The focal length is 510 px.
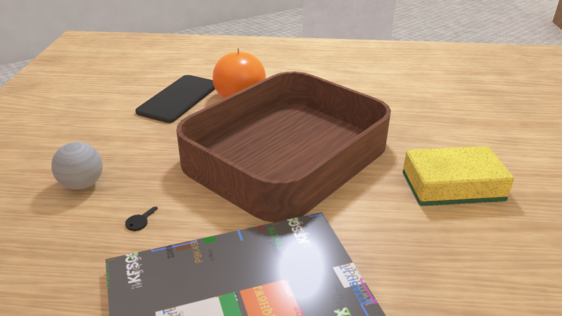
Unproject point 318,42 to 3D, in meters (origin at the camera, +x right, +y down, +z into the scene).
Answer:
(0.074, -0.228, 1.007)

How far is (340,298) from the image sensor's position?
464 mm

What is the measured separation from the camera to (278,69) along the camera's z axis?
0.903 metres

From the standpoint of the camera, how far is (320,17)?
242.8cm

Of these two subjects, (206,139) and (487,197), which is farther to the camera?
(206,139)

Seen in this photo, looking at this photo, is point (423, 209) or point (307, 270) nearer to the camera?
point (307, 270)

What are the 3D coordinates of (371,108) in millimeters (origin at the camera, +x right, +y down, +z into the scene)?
(124, -68, 704)

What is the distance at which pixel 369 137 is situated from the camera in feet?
2.068

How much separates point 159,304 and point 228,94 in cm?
38.2

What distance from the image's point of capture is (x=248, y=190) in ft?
1.841

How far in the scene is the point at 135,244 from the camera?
53.6 cm

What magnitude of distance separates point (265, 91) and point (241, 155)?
0.123 m

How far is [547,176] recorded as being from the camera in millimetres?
643

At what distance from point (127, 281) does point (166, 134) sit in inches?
11.19

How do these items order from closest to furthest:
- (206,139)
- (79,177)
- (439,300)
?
(439,300)
(79,177)
(206,139)

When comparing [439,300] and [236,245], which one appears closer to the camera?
[439,300]

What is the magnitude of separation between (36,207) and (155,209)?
137mm

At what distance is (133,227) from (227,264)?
126 mm

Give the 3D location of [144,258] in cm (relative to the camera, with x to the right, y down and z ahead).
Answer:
(-13.5, 9.9, 50.3)

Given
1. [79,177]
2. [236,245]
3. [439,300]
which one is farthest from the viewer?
[79,177]

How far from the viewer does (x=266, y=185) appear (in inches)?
21.25

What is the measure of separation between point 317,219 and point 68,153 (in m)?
0.292

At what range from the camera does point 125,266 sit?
0.493m
